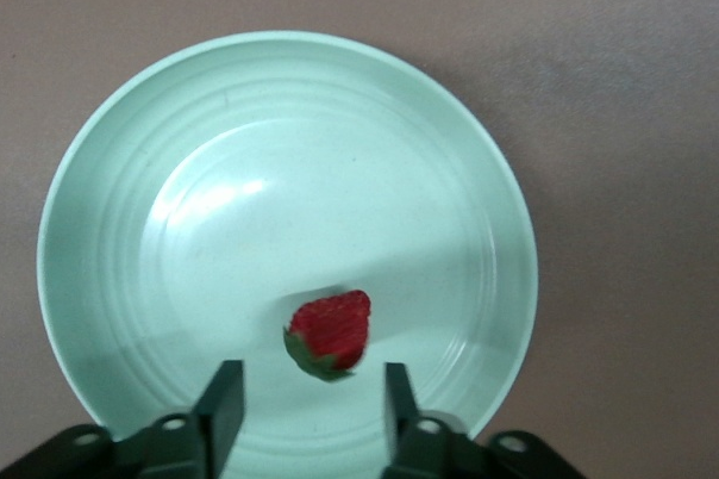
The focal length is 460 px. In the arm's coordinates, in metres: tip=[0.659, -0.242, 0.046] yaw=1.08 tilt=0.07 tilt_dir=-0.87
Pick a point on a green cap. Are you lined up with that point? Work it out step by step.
Green cap: at (307, 355)
Going straight down, the gripper lands at: (315, 388)
Error right in the picture ~ -0.002 m
Error up in the picture ~ 0.015 m
Picture right, in the arm's axes = (cos(yaw), sin(yaw)) = (cos(1.08), sin(1.08)) = (0.471, 0.882)
Picture up, in the arm's axes = (-sin(yaw), cos(yaw)) = (-0.882, 0.471)
Move = error right * picture right + error up * picture up = -0.002 * (0.471, 0.882) + 0.015 * (-0.882, 0.471) = (-0.014, 0.005) m
Target = tip + move = (0.659, -0.242) + (-0.014, 0.005) = (0.645, -0.237) m
Length of the move = sqrt((-0.014)**2 + 0.005**2) = 0.015 m
Lined up (within 0.02 m)? 0.015 < 0.02, so yes
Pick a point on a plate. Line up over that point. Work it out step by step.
Plate: at (112, 154)
Going straight down, the gripper lands at: (315, 388)
Error right in the picture ~ -0.080 m
Error up in the picture ~ 0.090 m
Picture right, in the arm's axes = (cos(yaw), sin(yaw)) = (cos(1.08), sin(1.08)) = (0.471, 0.882)
Picture up, in the arm's axes = (-sin(yaw), cos(yaw)) = (-0.882, 0.471)
Move = error right * picture right + error up * picture up = -0.080 * (0.471, 0.882) + 0.090 * (-0.882, 0.471) = (-0.117, -0.028) m
Target = tip + move = (0.659, -0.242) + (-0.117, -0.028) = (0.542, -0.270) m
Length of the move = sqrt((-0.117)**2 + (-0.028)**2) = 0.120 m
Lined up already (within 0.02 m)? 0.120 >= 0.02, so no
